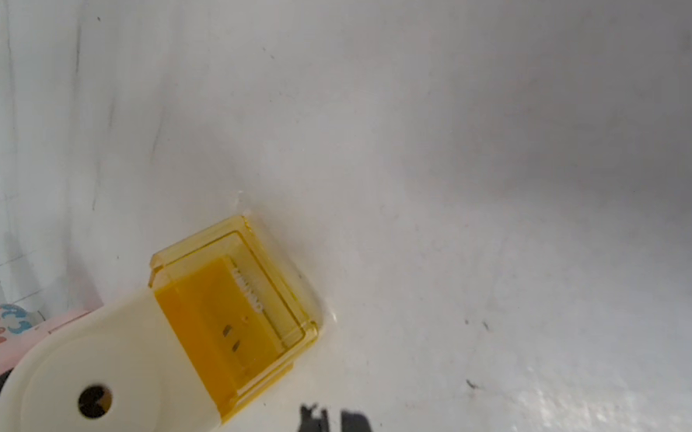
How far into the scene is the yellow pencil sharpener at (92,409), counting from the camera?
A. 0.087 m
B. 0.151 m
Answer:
B
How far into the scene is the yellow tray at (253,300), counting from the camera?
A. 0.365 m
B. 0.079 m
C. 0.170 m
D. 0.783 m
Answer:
C
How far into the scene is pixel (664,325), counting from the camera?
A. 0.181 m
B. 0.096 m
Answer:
B
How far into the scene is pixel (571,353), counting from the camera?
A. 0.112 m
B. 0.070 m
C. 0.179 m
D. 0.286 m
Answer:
A
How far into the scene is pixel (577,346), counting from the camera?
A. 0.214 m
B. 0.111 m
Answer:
B
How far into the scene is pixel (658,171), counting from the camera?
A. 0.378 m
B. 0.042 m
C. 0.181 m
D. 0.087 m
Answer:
D
